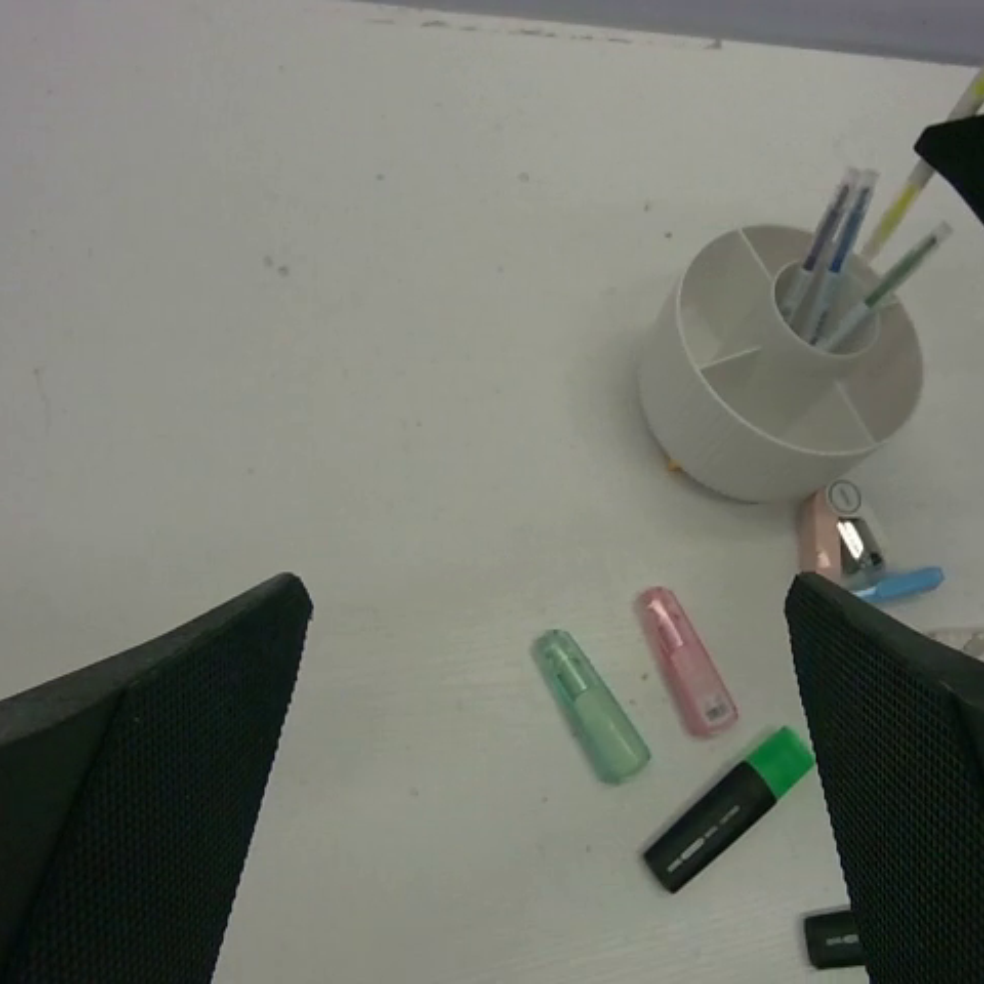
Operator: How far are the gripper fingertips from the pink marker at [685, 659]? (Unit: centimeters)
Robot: 30.3
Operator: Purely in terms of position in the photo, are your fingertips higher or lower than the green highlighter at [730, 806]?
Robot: higher
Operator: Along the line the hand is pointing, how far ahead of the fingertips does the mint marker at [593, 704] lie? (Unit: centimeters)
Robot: 11.6
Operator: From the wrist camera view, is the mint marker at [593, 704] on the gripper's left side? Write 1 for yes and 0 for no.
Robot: 0
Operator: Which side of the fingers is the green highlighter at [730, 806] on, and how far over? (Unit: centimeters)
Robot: right 8.5
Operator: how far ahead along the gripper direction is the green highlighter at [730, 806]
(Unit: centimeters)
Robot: 7.3
